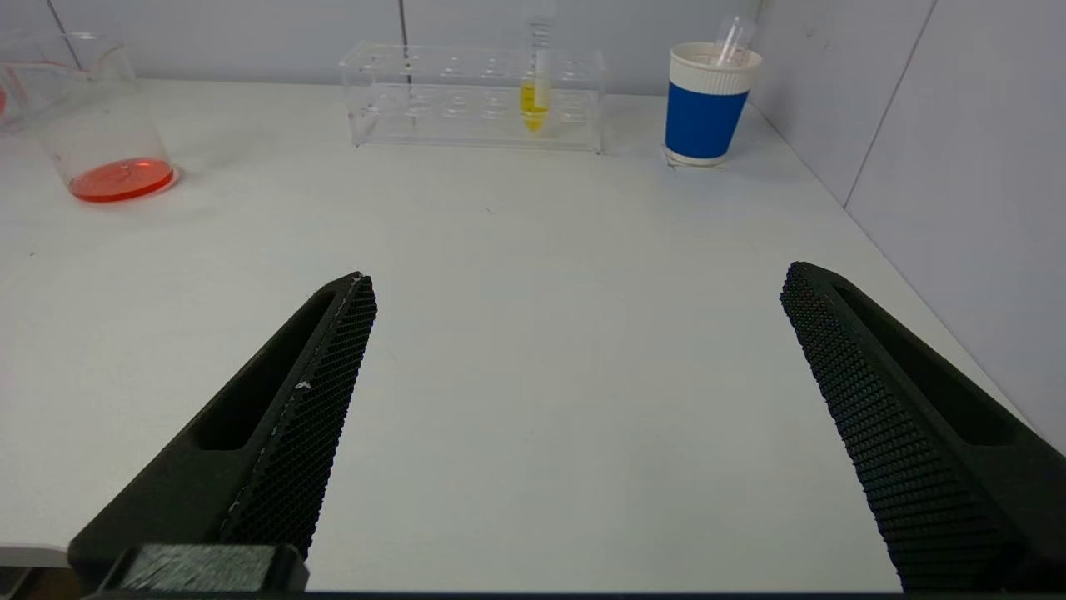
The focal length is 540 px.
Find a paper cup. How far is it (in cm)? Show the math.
Position in the image: (709, 88)
Edge pixels: (707, 165), (715, 66)
Apparent size = √((715 - 707)² + (165 - 66)²) = 99 px
True size ≈ 8.9 cm
Distance = focal length × true size / apparent size = 540 × 8.9 / 99 = 48.5 cm
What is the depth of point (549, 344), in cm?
31.2
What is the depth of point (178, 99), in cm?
60.1
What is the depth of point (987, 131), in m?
0.306
